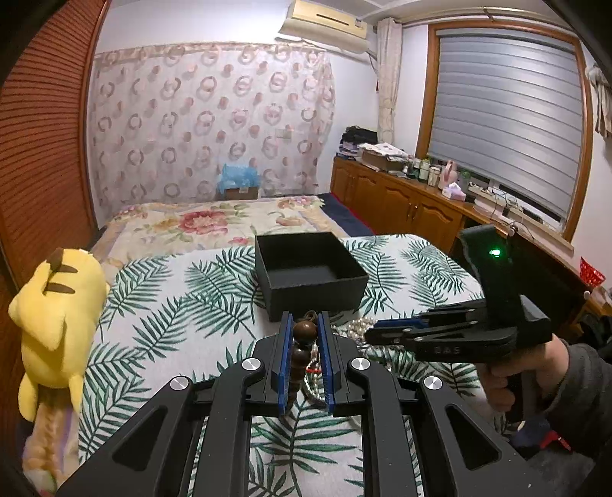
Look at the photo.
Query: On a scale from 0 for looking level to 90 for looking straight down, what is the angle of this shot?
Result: 30°.
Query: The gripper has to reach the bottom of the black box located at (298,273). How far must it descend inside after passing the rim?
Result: 5.5cm.
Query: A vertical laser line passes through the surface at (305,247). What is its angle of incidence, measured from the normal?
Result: 78°.
